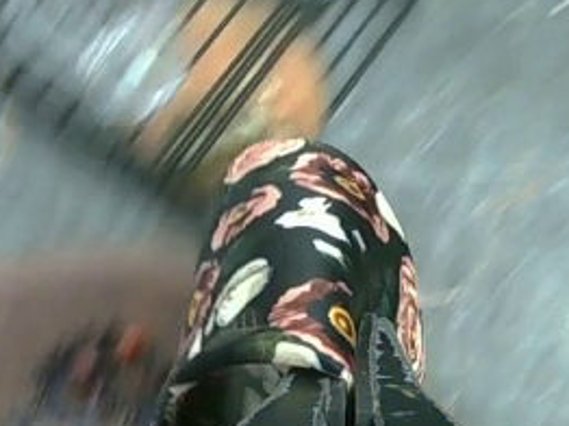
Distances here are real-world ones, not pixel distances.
(1) Distance, pixel (446,127) to pixel (200,214)?
Solution: 17.0 cm
(2) What depth would a depth sensor at the camera report for pixel (33,138)?
Solution: 58.8 cm
(3) How far is pixel (185,122) away from pixel (237,74)?
Solution: 4.1 cm
